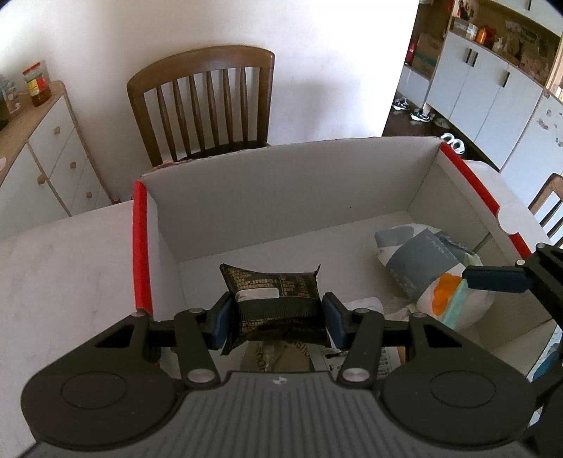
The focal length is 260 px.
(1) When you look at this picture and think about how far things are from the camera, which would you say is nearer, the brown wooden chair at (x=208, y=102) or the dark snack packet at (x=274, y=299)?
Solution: dark snack packet
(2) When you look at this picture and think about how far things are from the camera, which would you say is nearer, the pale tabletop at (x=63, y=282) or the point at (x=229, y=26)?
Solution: pale tabletop at (x=63, y=282)
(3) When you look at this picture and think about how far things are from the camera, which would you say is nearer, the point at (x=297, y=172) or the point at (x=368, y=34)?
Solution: point at (x=297, y=172)
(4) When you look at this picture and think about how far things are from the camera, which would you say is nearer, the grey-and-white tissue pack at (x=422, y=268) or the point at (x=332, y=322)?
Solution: point at (x=332, y=322)
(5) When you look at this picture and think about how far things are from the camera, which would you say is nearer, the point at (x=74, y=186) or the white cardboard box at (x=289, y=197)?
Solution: white cardboard box at (x=289, y=197)
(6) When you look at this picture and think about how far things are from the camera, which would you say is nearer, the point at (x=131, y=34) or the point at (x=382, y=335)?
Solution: point at (x=382, y=335)
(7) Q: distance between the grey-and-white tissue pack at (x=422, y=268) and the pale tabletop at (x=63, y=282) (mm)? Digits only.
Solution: 349
